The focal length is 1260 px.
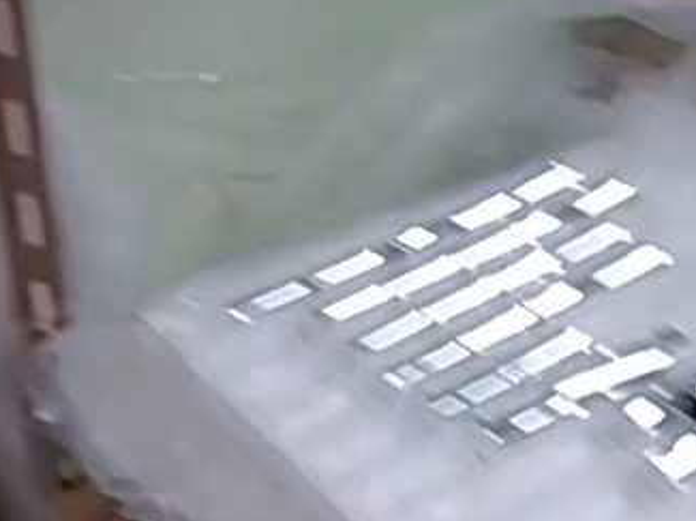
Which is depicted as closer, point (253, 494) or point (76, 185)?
point (253, 494)

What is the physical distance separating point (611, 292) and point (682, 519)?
0.550 feet

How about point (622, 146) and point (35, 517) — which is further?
point (622, 146)

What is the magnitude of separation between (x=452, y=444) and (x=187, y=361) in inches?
5.41

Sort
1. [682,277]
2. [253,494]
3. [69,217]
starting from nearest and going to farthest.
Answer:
[253,494], [69,217], [682,277]

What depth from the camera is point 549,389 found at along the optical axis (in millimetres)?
600

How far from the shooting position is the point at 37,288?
63.0 cm

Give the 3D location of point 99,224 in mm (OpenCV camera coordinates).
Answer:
(-131, -19, 662)

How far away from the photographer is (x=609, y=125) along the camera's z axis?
810mm

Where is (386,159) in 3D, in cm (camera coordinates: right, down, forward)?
(2.3, -6.1, 75.6)

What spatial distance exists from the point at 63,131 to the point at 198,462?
6.83 inches

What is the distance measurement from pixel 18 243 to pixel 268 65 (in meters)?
0.23

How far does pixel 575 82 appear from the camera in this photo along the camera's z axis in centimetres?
82.6

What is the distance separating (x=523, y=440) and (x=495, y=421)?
0.65 inches

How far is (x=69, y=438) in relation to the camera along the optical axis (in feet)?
1.90

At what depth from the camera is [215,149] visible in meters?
0.73

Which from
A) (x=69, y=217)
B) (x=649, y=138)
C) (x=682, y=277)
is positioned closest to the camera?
(x=69, y=217)

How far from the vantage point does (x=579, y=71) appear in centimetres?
82.4

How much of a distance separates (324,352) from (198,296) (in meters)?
0.07

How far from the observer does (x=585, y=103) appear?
0.83 meters

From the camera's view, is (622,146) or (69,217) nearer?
(69,217)

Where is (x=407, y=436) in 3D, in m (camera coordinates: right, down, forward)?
(0.027, 0.079, 0.576)

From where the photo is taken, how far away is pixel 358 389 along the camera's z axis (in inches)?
23.71
